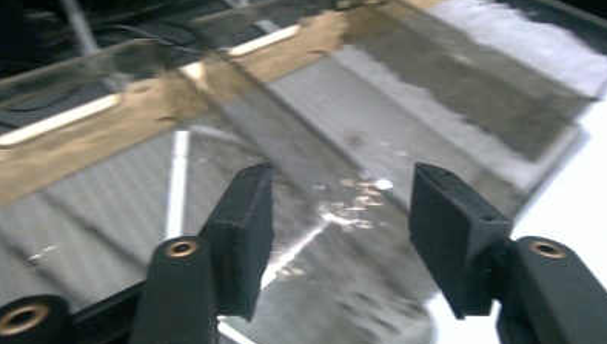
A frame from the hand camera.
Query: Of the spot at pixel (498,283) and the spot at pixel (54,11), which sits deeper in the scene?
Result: the spot at pixel (54,11)
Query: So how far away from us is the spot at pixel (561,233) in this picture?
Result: approx. 25.7 centimetres
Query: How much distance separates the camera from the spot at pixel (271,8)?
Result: approx. 30.4 centimetres
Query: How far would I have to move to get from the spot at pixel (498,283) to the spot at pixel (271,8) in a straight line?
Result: approx. 29.8 centimetres
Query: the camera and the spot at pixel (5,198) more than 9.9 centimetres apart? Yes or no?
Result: yes
